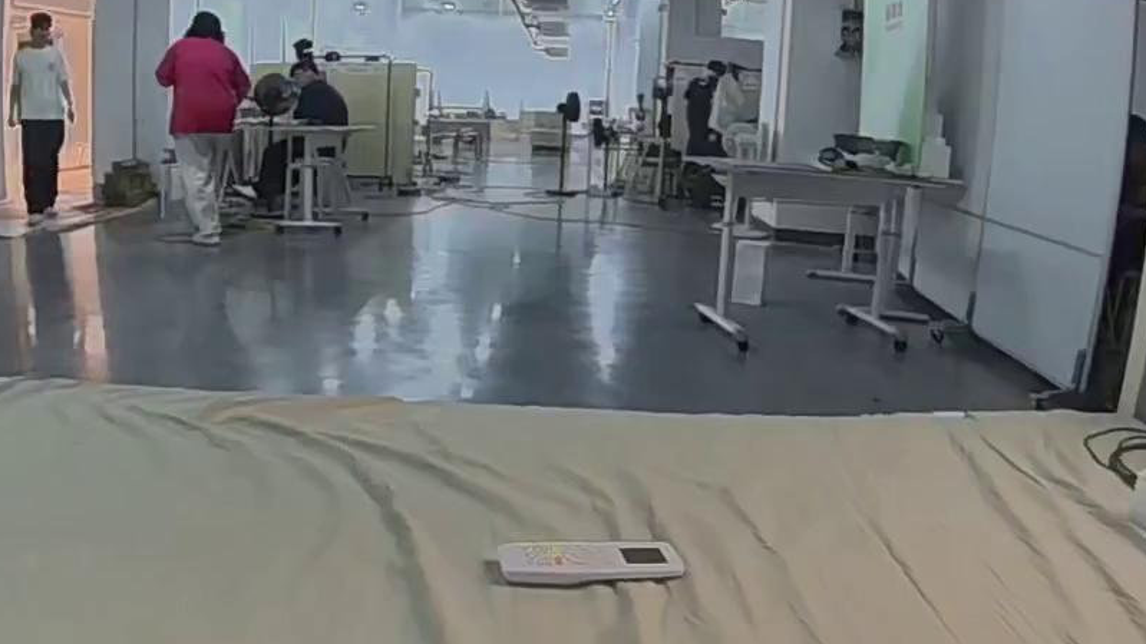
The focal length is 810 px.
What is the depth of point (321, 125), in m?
5.816
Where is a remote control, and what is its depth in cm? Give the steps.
Position in the image: (537, 558)
Opposite edges: (498, 563), (683, 563)
Size in pixels = 683 − 498 = 185 px
Actual size ≈ 16.0 cm
Depth = focal length × actual size / size in pixels = 810 × 16.0 / 185 = 70.1 cm
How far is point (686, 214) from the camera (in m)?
6.490
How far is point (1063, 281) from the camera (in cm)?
267.7
